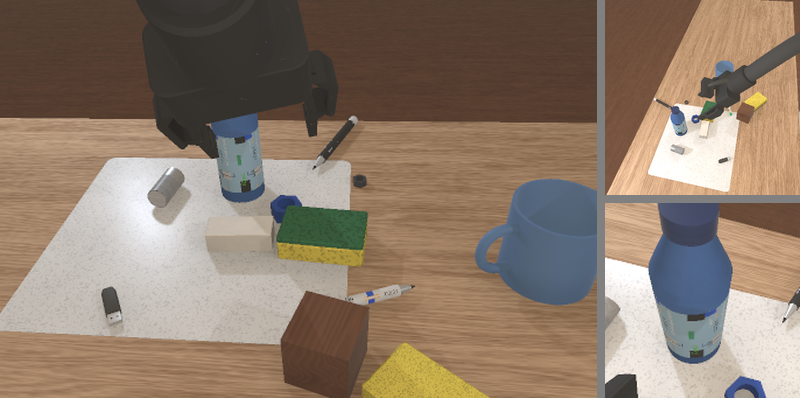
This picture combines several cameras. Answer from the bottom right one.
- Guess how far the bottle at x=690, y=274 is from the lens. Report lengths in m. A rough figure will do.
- 0.15 meters.
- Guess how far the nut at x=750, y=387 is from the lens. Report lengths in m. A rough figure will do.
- 0.22 meters.
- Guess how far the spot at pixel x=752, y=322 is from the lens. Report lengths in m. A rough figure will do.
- 0.27 meters.
